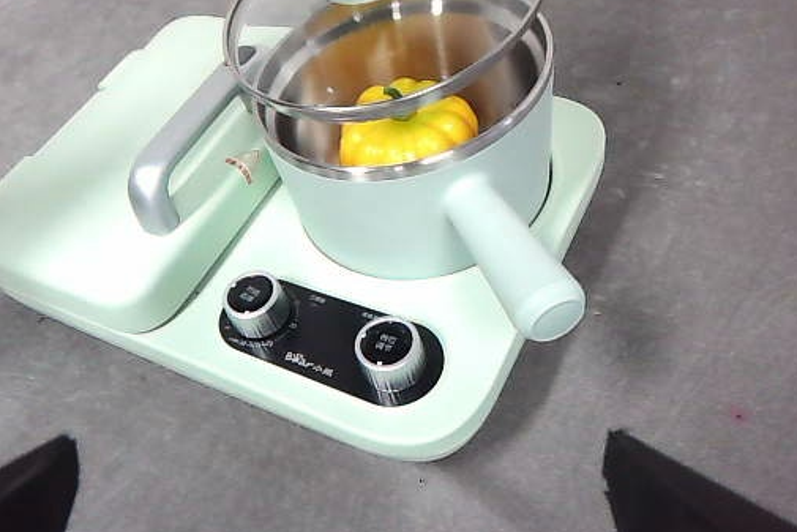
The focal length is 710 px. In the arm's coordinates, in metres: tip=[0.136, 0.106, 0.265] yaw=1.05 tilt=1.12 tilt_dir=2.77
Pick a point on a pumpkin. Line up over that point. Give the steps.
Pumpkin: pixel (407, 125)
Spot straight below the gripper: below the image
Error right in the image ~ -0.001 m
Error up in the image ~ 0.268 m
Image right, in the arm's axes = (cos(yaw), sin(yaw)) = (cos(1.05), sin(1.05)) = (0.498, 0.867)
Image up, in the arm's axes = (-sin(yaw), cos(yaw)) = (-0.867, 0.498)
Move = error right * image right + error up * image up = -0.001 * (0.498, 0.867) + 0.268 * (-0.867, 0.498) = (-0.233, 0.133) m
Goal = tip + move = (0.136, 0.106) + (-0.233, 0.133) = (-0.097, 0.239) m
Distance to move = sqrt((-0.233)**2 + 0.133**2) = 0.268 m
Lined up before moving (within 0.02 m)? 0.268 >= 0.02, so no
